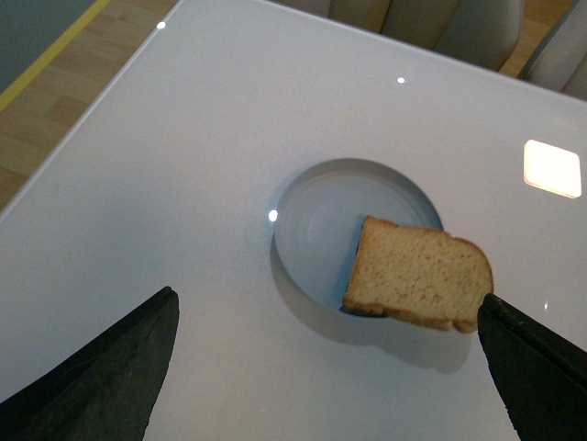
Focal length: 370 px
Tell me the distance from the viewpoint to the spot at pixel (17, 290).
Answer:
About 14.6 in.
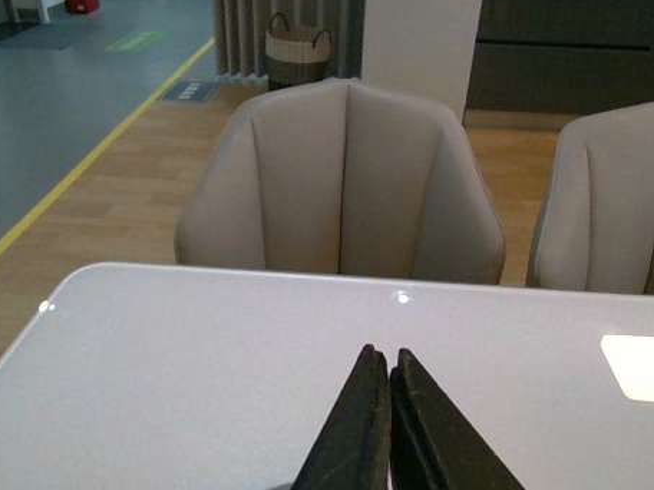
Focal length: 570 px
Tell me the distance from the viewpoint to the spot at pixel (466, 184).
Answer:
About 32.2 in.
